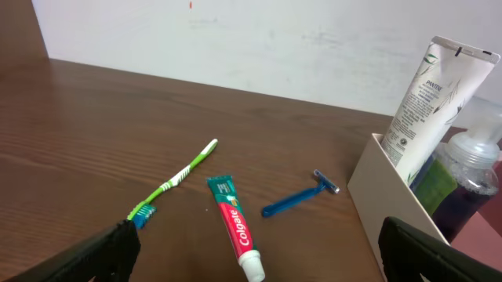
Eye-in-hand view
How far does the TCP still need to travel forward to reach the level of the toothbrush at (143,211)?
14.4 cm

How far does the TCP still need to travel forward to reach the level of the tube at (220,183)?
19.7 cm

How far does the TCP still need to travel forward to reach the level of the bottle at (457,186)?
13.7 cm

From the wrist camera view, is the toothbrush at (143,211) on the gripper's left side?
Yes

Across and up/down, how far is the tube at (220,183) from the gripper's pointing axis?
Left: 4.1 cm, down: 11.8 cm

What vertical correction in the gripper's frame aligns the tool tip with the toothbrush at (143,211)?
Down: 11.8 cm

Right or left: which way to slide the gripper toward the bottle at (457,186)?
Right

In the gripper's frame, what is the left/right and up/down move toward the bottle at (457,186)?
Right: 20.5 cm, down: 8.0 cm

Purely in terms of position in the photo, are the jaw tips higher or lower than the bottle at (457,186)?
Lower

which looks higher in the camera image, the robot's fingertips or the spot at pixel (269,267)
The robot's fingertips

